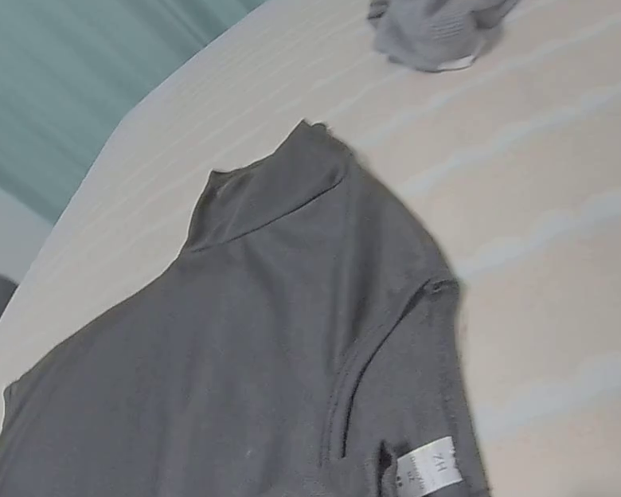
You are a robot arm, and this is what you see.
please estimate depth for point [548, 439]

Point [548, 439] sits about 13.1 cm away.

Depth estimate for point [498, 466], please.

Roughly 13.6 cm.

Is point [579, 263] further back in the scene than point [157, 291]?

No

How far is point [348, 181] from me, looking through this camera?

It's 28.2 cm away.

